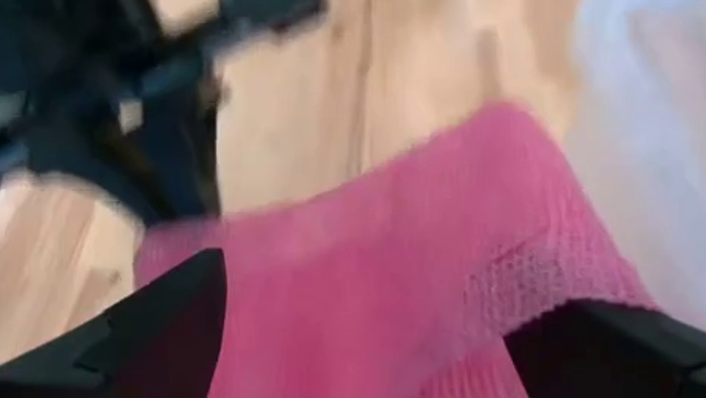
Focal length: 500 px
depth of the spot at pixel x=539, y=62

approx. 0.404 m

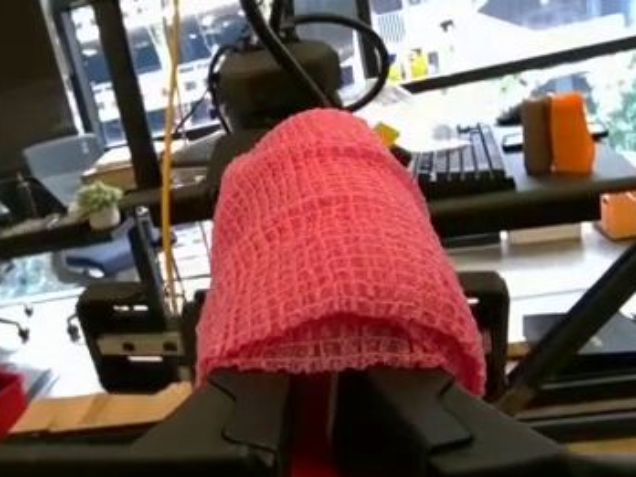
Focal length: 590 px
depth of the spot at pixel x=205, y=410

approx. 0.066 m

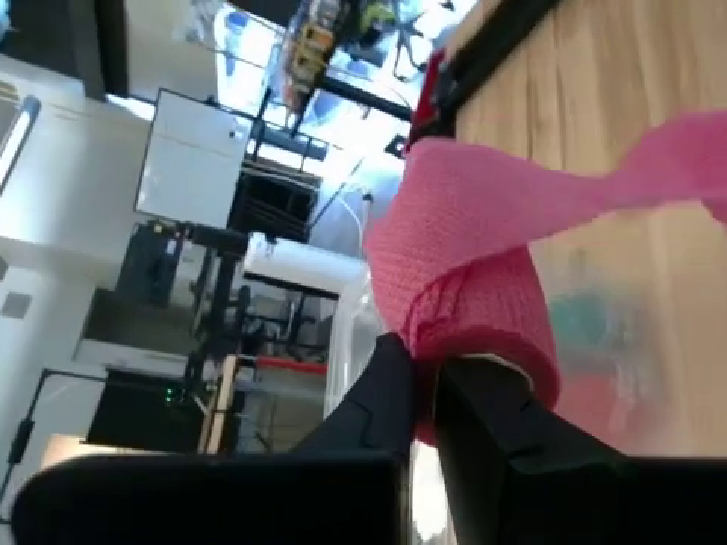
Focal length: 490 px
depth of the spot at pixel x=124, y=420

approx. 3.507 m

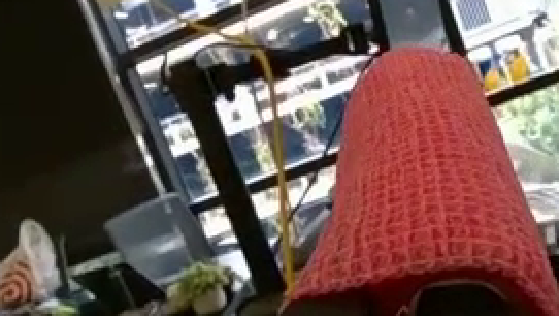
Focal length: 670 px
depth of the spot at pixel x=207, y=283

approx. 1.911 m

